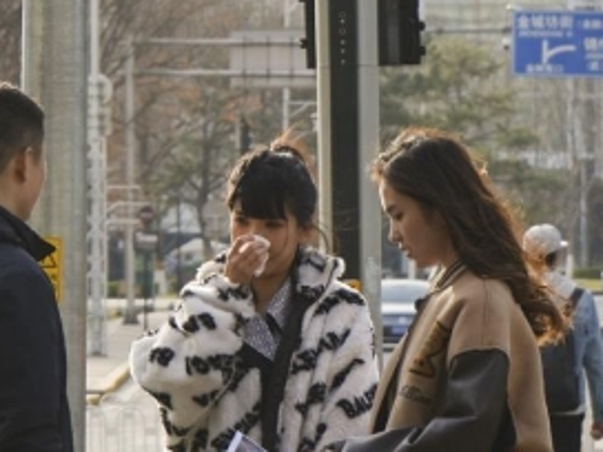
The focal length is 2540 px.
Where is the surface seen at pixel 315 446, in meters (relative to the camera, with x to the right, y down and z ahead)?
(0.03, 0.51, 5.92)

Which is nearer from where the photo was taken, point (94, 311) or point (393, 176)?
point (393, 176)

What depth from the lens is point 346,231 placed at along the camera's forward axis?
895 centimetres

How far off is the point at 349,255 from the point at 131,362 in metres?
3.09

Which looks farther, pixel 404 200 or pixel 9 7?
pixel 9 7

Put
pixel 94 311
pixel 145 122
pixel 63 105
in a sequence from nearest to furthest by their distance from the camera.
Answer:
pixel 63 105, pixel 94 311, pixel 145 122

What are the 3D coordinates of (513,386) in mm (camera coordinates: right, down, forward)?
(439, 333, 5300)

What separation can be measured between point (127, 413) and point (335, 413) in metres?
15.1

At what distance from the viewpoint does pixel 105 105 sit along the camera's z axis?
4466 centimetres

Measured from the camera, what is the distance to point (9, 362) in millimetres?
5020

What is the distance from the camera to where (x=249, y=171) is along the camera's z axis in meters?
6.11

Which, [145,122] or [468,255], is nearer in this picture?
[468,255]

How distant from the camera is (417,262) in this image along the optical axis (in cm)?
544

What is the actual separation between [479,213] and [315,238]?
0.83 metres

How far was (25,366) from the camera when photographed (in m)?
5.03

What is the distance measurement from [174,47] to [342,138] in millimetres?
57944

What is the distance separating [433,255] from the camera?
18.1 feet

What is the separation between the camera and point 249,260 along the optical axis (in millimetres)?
5914

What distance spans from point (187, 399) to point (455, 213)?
887mm

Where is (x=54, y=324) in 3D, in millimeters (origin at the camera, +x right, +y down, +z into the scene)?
(-501, 200, 5145)

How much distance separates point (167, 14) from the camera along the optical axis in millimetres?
62939

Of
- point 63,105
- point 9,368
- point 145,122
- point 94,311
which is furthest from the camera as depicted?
point 145,122

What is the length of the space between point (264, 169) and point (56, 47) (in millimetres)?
2246
